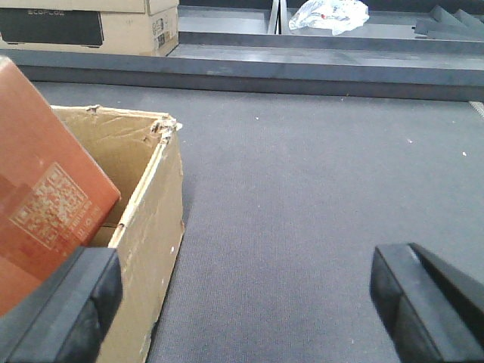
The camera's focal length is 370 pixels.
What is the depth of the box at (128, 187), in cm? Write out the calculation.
Real span ~ 23.1 cm
Edges: (115, 109), (153, 326)
Span in pixels = sqrt((153 - 115)**2 + (326 - 109)**2) = 220 px
Depth = focal length * real span / span in pixels = 370 * 23.1 / 220 = 38.9 cm
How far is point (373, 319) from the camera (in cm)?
43.0
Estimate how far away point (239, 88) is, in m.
0.894
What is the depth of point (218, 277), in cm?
47.4
